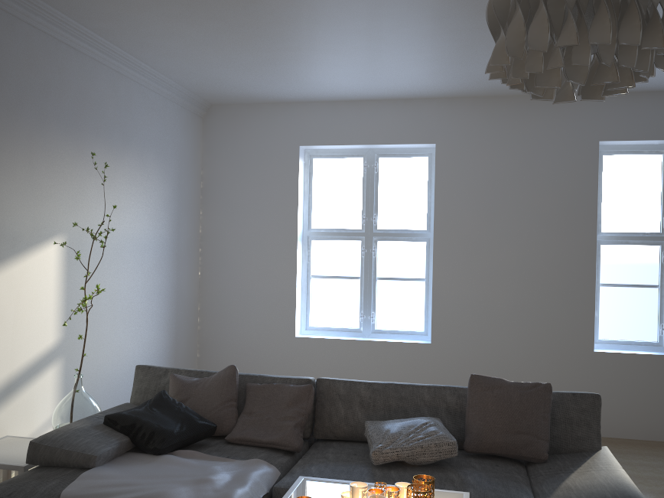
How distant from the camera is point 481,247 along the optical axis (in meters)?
5.75

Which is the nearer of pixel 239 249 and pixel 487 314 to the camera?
pixel 487 314

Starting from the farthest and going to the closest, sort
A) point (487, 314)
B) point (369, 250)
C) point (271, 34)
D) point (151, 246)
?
point (369, 250) → point (487, 314) → point (151, 246) → point (271, 34)

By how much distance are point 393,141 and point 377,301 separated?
1.44 meters

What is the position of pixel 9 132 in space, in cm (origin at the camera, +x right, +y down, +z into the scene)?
(-175, -63, 364)

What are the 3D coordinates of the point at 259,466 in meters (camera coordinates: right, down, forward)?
(-0.33, 0.99, 3.06)

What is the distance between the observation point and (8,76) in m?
3.63

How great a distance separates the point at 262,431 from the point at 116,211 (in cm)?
212

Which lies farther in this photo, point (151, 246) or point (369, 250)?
point (369, 250)

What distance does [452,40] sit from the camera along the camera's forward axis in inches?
170

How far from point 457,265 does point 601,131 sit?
1581mm

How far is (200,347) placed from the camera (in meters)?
6.24

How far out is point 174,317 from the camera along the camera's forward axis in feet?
18.8

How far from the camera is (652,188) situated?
5.73m

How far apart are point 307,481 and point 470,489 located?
2.28ft

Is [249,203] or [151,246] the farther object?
[249,203]

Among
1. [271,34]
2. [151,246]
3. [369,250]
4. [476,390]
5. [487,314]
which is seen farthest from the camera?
[369,250]

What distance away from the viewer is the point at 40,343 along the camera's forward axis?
3.92 meters

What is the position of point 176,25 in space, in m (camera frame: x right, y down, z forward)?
(-0.94, -1.35, 4.12)

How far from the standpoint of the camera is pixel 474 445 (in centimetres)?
329

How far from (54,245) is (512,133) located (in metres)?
3.71

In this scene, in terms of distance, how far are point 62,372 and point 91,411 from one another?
55 cm

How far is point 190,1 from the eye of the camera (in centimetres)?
374
